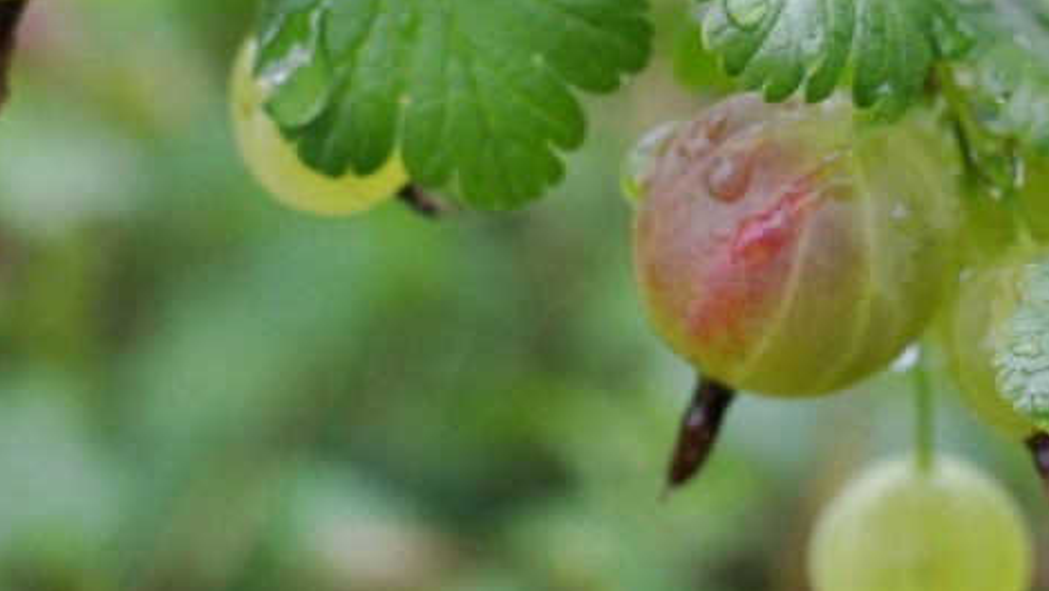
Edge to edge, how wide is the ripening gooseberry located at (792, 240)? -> The ripening gooseberry located at (792, 240): about 1.7 cm.
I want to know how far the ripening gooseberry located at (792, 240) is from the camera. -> About 16.0 cm from the camera.
